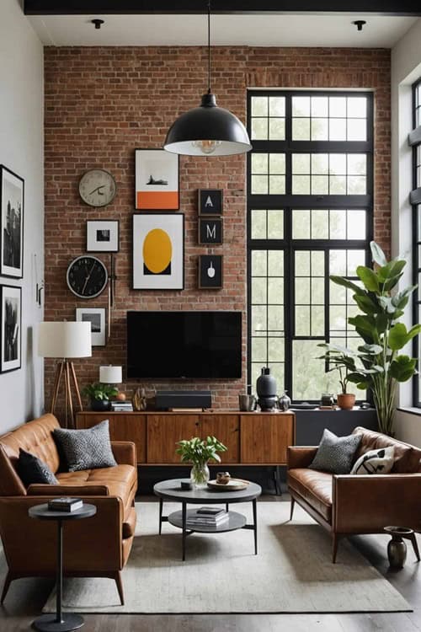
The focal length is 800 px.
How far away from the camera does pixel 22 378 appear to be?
7.49 m

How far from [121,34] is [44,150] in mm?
1471

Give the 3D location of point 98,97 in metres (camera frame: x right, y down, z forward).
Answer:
(-1.22, -2.37, 8.65)

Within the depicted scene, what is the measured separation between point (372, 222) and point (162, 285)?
242cm

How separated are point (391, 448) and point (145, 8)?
4650 millimetres

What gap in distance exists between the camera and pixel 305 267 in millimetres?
8867

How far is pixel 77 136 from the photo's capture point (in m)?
8.62

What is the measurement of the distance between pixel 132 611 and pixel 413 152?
5.75 m

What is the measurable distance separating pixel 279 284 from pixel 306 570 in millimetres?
3941

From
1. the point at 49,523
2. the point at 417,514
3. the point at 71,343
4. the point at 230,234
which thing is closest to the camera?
the point at 49,523

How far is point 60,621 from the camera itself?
4504 millimetres

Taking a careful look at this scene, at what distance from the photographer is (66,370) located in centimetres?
797

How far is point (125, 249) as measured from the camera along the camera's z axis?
28.2ft

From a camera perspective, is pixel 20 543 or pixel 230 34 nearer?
pixel 20 543

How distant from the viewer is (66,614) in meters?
4.65

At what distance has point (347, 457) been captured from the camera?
6.86 meters

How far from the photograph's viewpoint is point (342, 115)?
8.91m

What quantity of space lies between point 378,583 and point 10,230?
4146 mm

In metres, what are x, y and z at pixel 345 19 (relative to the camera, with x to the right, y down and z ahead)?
(1.35, -2.95, 7.96)

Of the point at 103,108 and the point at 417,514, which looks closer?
the point at 417,514

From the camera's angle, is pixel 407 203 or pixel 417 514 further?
pixel 407 203

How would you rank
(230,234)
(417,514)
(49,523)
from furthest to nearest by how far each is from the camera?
1. (230,234)
2. (417,514)
3. (49,523)

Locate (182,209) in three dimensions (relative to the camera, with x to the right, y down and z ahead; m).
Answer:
(-0.30, -1.15, 8.62)
